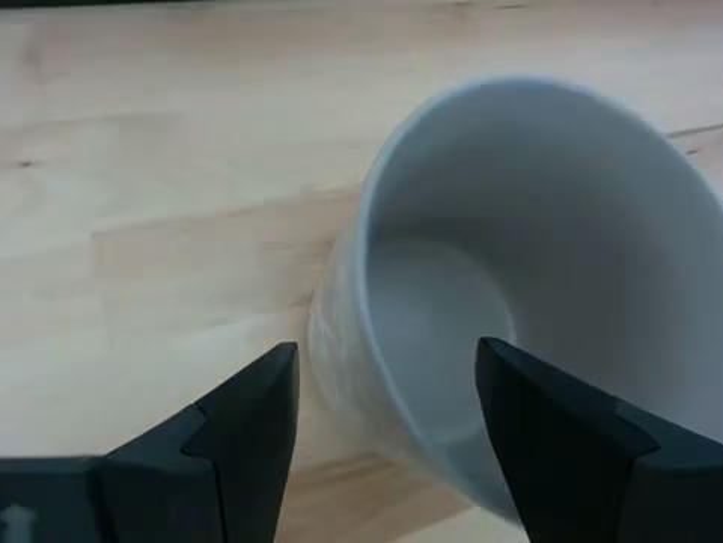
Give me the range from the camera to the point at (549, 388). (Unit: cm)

8.0cm

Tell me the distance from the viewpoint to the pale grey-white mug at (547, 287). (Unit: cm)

18.1cm

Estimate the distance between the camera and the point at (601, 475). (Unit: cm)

6.4cm

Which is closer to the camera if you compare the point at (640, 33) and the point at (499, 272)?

The point at (499, 272)

